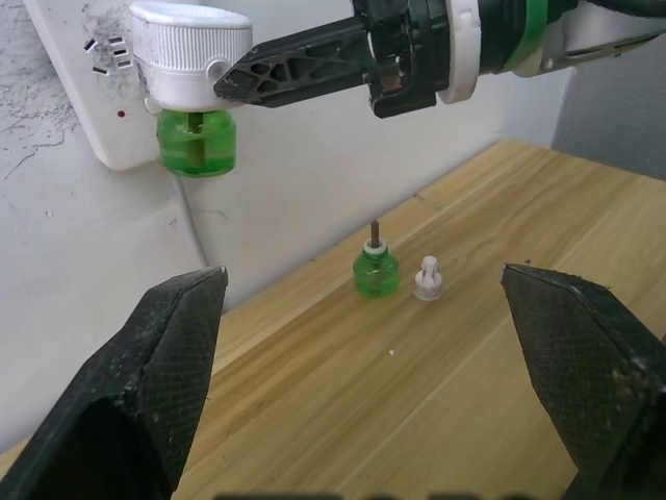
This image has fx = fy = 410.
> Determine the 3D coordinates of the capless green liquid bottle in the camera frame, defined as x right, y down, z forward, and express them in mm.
[41, 22, 384]
